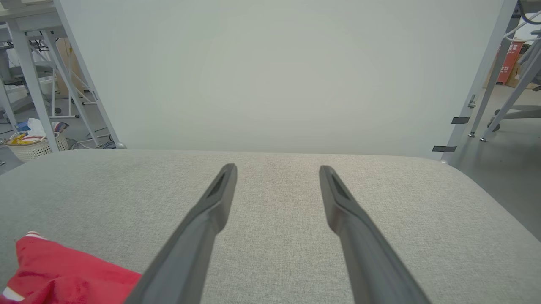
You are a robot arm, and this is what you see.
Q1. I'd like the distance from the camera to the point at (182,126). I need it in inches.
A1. Roughly 28.8 inches

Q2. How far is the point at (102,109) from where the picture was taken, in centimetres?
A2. Roughly 77.6 centimetres

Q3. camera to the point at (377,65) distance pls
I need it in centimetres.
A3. Roughly 52.9 centimetres

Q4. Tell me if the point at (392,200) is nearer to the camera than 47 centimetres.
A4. Yes

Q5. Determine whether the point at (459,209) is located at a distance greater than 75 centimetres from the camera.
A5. No

